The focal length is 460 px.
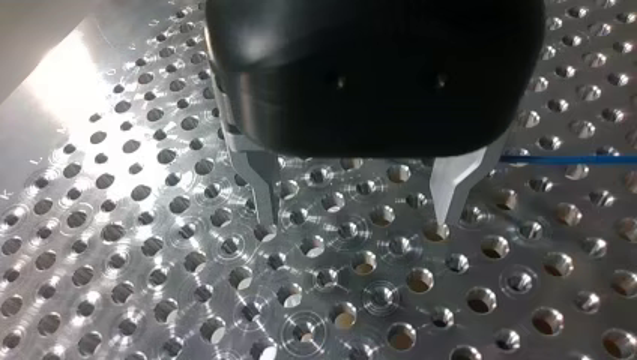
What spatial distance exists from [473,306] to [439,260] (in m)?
0.019

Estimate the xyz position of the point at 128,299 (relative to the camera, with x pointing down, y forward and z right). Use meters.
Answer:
(0.039, 0.168, -0.072)

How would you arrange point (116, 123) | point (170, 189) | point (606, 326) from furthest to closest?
point (116, 123)
point (170, 189)
point (606, 326)

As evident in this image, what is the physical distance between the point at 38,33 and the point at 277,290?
0.231 m

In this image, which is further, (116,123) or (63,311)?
(116,123)

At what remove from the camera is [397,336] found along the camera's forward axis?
0.147 metres

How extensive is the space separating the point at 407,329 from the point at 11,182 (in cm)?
18.8

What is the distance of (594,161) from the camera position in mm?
165

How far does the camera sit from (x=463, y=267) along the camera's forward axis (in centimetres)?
15.6

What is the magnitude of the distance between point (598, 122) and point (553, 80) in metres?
0.027

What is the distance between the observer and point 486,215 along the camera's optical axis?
0.164 m

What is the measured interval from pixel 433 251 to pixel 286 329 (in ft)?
0.188

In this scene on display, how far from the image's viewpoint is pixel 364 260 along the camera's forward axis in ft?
0.533

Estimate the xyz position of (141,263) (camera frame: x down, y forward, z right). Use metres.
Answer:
(0.027, 0.176, -0.070)

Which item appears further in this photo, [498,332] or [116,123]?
[116,123]

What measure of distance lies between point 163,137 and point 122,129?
0.023 m

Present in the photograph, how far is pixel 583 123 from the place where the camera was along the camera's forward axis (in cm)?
17.8

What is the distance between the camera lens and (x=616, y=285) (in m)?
0.145

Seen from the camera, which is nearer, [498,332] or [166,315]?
[498,332]

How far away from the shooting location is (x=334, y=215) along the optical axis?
174mm

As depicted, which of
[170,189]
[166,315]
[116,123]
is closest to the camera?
[166,315]

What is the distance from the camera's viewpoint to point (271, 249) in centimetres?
17.0

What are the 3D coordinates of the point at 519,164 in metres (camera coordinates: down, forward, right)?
(-0.011, 0.173, 0.074)
